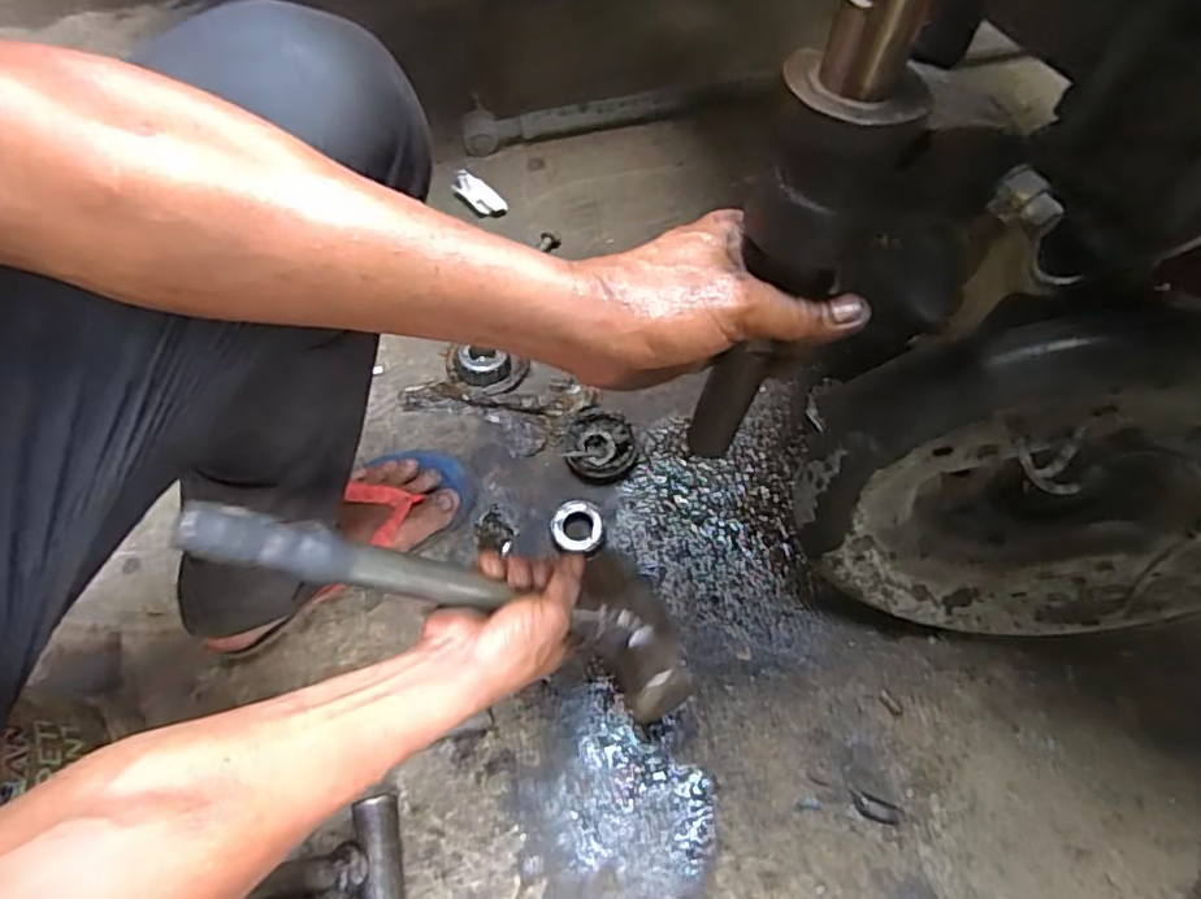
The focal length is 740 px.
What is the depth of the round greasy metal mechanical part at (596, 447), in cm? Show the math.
Opposite edges: (597, 409), (597, 485)
Actual size parallel to the image plane ≈ 7.5 cm
Size in the image = 485 − 409 = 76 px
Depth = focal length × actual size / size in the image = 740 × 7.5 / 76 = 73.0 cm
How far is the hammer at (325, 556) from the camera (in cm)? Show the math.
Opposite edges: (183, 506), (687, 693)
Actual size parallel to the image plane ≈ 34.0 cm
Size in the image = √((687 − 183)² + (693 − 506)²) = 538 px
Depth = focal length × actual size / size in the image = 740 × 34.0 / 538 = 46.8 cm
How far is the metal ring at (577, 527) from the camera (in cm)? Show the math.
Opposite edges: (549, 528), (605, 528)
Actual size parallel to the image plane ≈ 5.3 cm
Size in the image = 605 − 549 = 56 px
Depth = focal length × actual size / size in the image = 740 × 5.3 / 56 = 70.0 cm
